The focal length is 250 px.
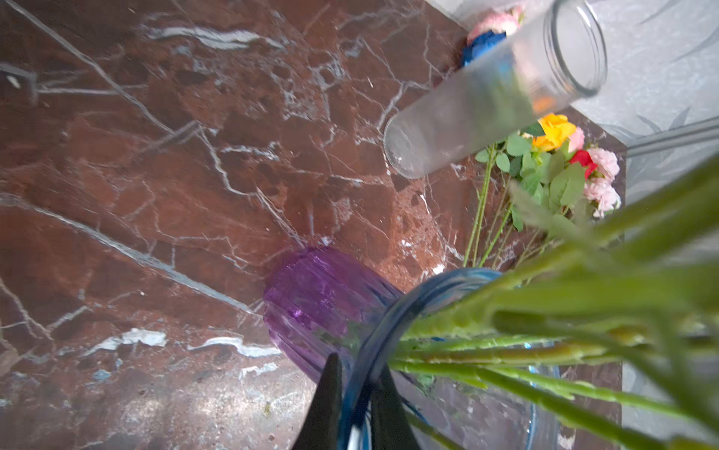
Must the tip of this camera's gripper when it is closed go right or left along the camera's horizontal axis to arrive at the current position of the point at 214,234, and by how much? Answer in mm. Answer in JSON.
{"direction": "left", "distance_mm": 141}

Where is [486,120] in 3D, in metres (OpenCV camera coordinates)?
(0.113, -0.085, 0.223)

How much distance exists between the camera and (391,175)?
0.34 meters

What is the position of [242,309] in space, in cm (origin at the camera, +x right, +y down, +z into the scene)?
(-11.7, 8.1, 25.6)

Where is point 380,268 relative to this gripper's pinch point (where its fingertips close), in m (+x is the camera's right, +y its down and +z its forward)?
(0.029, 0.002, 0.230)

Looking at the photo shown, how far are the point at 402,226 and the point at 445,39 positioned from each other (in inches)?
11.31

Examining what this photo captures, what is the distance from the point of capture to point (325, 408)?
0.07 meters

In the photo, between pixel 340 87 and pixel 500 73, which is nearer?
pixel 500 73

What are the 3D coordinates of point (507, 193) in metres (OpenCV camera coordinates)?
(0.257, -0.049, 0.435)

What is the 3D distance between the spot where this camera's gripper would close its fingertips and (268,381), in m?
0.22

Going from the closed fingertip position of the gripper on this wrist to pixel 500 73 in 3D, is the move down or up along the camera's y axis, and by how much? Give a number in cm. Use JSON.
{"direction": "up", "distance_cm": 16.0}

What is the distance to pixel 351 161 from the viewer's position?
31.6 cm

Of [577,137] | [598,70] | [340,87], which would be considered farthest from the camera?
[577,137]

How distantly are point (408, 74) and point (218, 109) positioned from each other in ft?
0.84

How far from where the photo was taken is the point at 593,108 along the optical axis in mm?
565

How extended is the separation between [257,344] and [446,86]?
1.011 feet

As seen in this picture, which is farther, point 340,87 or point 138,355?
point 340,87

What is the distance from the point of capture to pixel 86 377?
20.6 cm

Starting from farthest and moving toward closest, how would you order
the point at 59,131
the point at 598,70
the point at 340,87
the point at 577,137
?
the point at 577,137 > the point at 340,87 > the point at 59,131 > the point at 598,70

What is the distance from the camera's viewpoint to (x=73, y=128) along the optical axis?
0.21 m

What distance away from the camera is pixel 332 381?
78 mm

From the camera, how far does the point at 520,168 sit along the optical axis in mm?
427

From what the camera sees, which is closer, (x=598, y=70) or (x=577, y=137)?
(x=598, y=70)

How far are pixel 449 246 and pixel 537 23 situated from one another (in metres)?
0.26

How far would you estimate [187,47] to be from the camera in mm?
248

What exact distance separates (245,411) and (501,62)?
0.37m

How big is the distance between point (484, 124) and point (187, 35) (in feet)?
0.98
